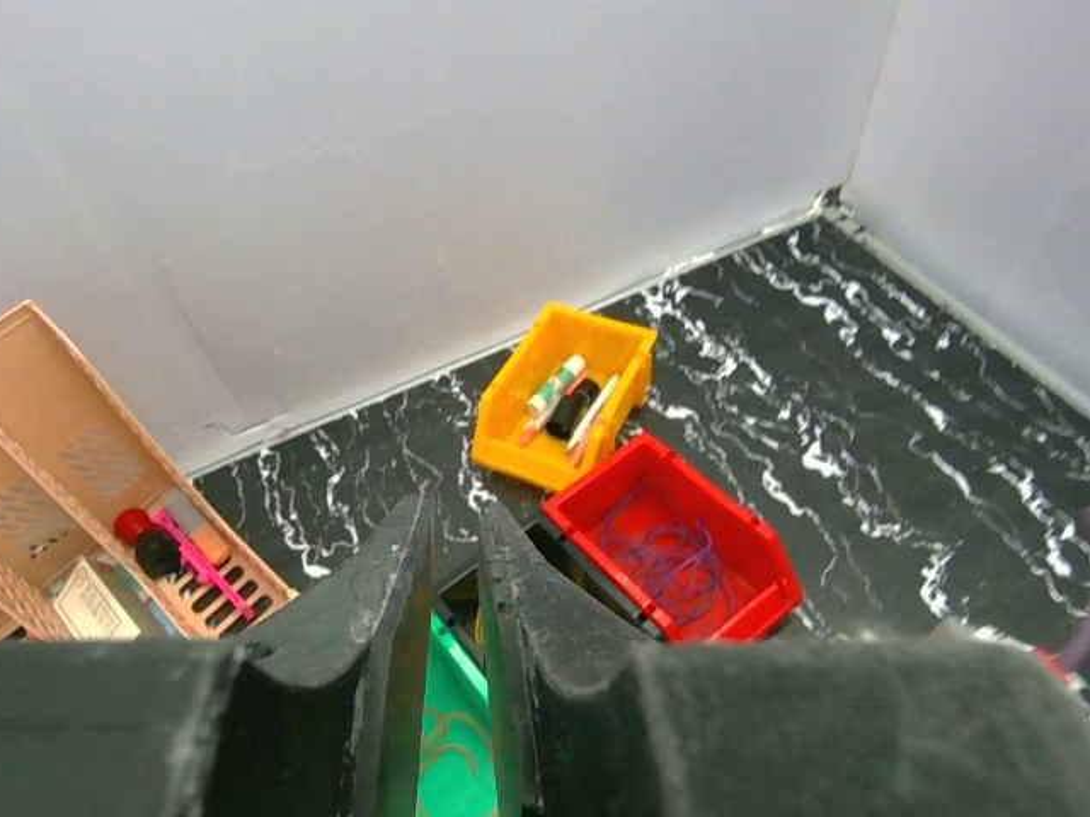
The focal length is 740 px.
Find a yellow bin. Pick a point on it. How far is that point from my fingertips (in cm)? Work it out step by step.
Where the fingertips would meet: pixel (453, 503), depth ~ 14.9 cm
Yellow bin: pixel (612, 341), depth ~ 74.8 cm
Forward = object depth - fingertip depth = 74.8 - 14.9 = 59.9 cm
Right of the fingertips ~ 15.1 cm
Down from the fingertips ~ -9.3 cm
Straight-line distance = sqrt(forward**2 + right**2 + down**2) = sqrt(59.9**2 + 15.1**2 + (-9.3)**2) = 62.5 cm
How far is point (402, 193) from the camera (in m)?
0.695
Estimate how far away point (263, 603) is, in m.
0.681
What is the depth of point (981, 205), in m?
0.748
